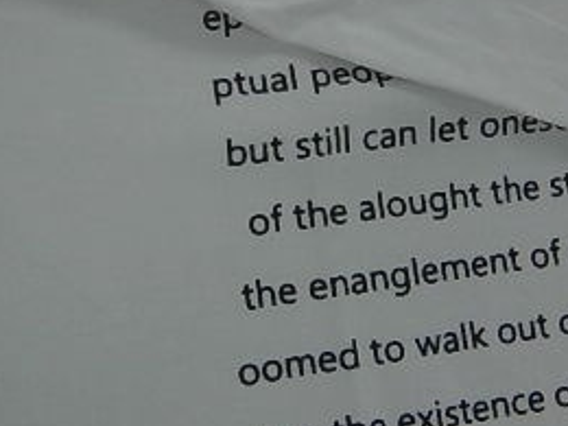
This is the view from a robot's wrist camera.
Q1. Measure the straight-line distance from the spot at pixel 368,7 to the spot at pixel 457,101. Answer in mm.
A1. 44 mm

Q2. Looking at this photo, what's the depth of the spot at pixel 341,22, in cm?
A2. 33.4 cm

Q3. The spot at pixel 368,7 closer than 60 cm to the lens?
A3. yes

